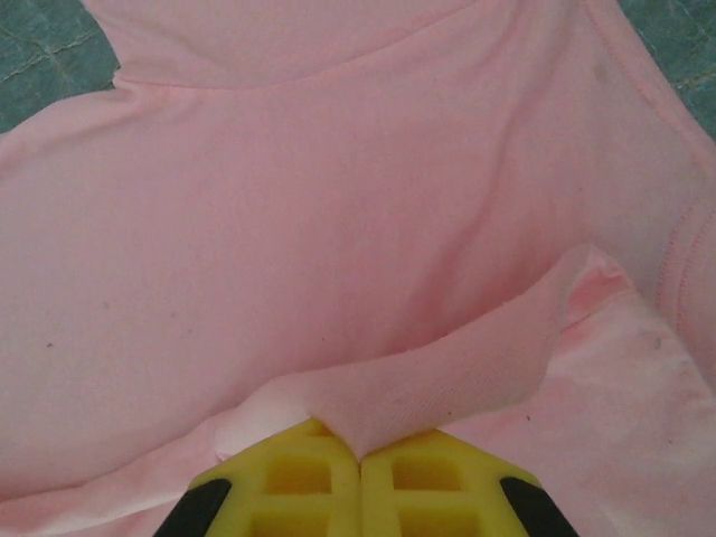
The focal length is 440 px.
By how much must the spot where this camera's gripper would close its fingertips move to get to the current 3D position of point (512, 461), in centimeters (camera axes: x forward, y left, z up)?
(9.2, -6.4, -4.9)

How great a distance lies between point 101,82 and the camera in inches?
9.26

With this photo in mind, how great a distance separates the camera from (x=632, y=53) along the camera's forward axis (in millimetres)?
175

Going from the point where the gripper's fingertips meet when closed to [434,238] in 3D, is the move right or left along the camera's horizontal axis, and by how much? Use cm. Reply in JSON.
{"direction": "right", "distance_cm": 3.2}

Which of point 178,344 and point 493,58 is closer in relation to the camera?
point 493,58

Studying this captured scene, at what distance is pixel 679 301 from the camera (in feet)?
0.581

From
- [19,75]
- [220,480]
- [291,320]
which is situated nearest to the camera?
[220,480]

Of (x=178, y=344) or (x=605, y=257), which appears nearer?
(x=605, y=257)

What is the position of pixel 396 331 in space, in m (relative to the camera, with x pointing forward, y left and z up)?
(0.206, -0.016, -0.031)

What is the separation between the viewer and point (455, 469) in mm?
69

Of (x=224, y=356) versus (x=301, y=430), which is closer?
(x=301, y=430)

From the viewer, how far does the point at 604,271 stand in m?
0.171

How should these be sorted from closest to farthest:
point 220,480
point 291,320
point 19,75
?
1. point 220,480
2. point 291,320
3. point 19,75

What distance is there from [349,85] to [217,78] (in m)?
0.069

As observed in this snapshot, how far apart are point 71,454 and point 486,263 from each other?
0.264m

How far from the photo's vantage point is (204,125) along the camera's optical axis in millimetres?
222

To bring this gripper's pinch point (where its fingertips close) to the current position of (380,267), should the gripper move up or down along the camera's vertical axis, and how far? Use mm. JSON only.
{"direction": "up", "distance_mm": 34}

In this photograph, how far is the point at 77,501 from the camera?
9.88 inches

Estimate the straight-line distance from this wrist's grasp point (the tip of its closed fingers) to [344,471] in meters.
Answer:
0.028

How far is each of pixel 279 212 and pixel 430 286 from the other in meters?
0.082

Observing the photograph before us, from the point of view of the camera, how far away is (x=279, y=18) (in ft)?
0.685

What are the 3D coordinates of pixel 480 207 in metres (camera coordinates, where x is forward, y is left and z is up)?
(0.193, -0.052, 0.025)

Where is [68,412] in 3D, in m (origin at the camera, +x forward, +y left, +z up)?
(0.257, 0.174, -0.087)

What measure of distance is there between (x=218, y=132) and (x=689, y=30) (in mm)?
208

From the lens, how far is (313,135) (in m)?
0.209

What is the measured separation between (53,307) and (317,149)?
0.604ft

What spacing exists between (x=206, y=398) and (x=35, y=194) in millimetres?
156
